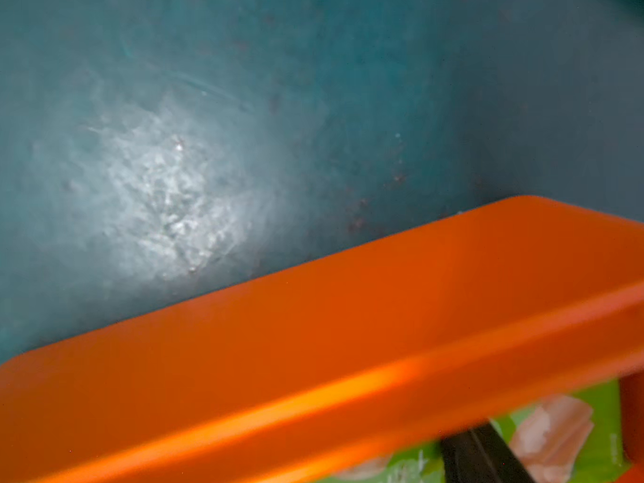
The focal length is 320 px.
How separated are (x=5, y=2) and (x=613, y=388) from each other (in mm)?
183

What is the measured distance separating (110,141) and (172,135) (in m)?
0.02

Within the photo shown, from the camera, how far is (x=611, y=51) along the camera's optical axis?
84mm

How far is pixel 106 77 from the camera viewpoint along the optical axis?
3.30 inches

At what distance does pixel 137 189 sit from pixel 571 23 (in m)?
0.13

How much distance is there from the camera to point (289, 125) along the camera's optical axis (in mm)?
87

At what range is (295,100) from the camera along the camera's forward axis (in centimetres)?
8.6

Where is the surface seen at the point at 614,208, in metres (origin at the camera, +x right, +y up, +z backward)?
(0.095, 0.010, -0.095)

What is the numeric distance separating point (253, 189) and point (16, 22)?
0.214ft

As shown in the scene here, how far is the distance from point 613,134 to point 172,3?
0.424 feet

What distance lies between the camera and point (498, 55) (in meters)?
0.08

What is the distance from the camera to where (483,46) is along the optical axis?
0.08 metres

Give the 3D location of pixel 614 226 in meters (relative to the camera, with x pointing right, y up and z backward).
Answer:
(0.062, 0.003, -0.062)

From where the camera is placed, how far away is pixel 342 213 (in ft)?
0.31

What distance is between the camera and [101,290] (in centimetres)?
9.7

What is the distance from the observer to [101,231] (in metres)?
0.09

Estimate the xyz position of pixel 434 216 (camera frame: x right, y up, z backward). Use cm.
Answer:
(3.5, 0.7, -9.4)

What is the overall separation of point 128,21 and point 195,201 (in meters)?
0.04
